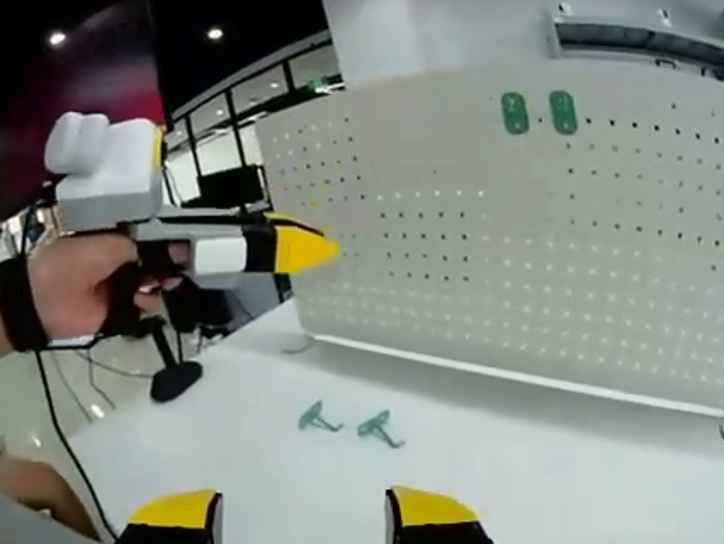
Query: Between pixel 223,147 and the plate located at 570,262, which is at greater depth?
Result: Pixel 223,147.
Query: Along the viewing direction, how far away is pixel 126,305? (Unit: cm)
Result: Roughly 20.5 centimetres.
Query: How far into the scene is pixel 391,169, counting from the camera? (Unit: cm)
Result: Roughly 42.5 centimetres.
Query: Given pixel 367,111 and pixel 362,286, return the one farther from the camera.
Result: Pixel 362,286.
